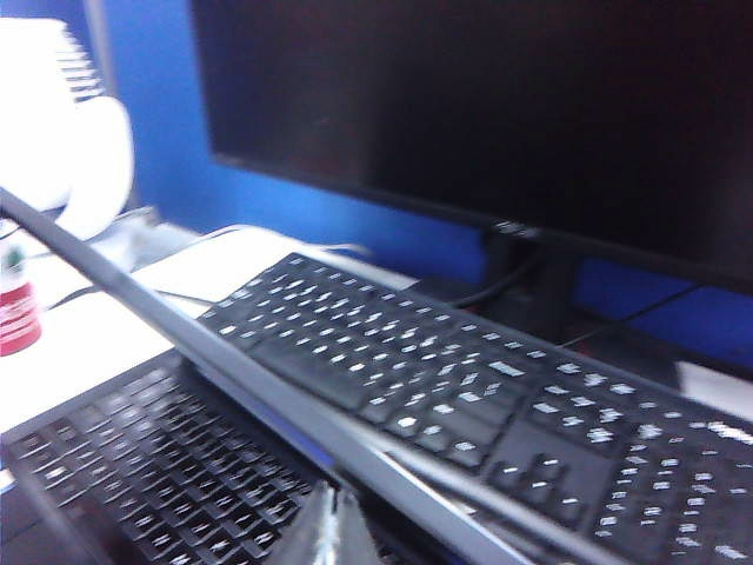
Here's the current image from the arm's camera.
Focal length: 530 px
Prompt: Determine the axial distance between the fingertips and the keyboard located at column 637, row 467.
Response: 6.5 inches

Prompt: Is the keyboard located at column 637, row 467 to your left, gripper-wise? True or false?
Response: False

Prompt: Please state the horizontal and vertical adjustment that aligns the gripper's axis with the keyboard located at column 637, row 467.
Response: 6.4 inches to the right, then 7.6 inches down

